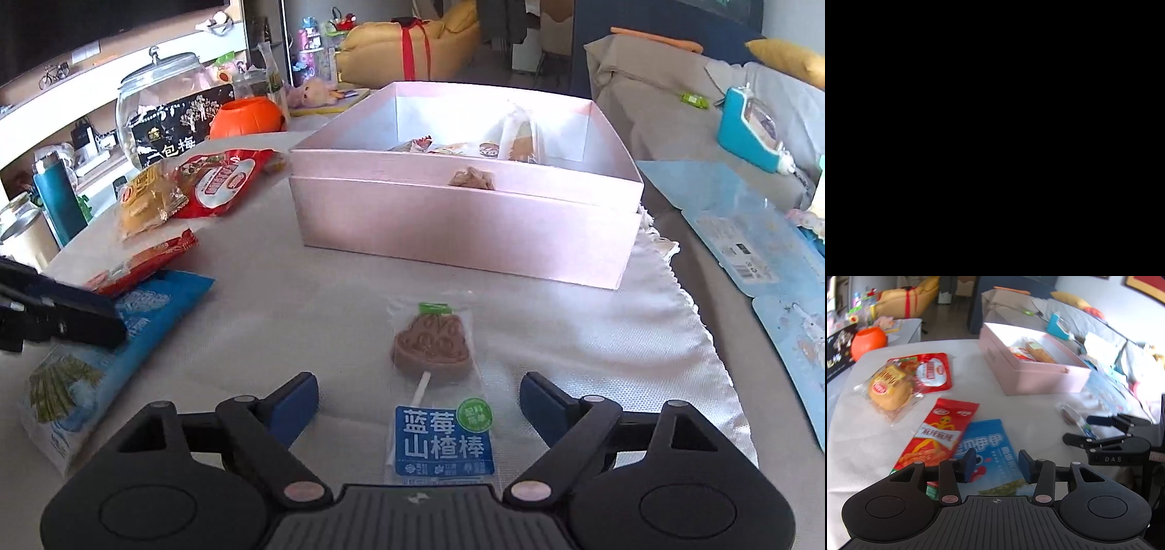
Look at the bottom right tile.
### Which is closer: the blue packet at column 987, row 444, the red pouch at column 932, row 373? Reply in plain English.
Between the blue packet at column 987, row 444 and the red pouch at column 932, row 373, the one more in the foreground is the blue packet.

### the camera and the long red packet at column 938, row 432 more than 90mm apart?
yes

### what is distance of the wrapped bun at column 888, row 390 to the camera
Reply in plain English.
The estimated depth of the wrapped bun at column 888, row 390 from the camera is 174mm.

### How far is the spot at column 1083, row 385 from me, looking through this camera? Reply in plain English.
Along the camera's viewing axis, the spot at column 1083, row 385 is 319mm out.

### Need depth of the spot at column 1042, row 284 from the camera. Reply in plain English.
The depth of the spot at column 1042, row 284 is 1375mm.

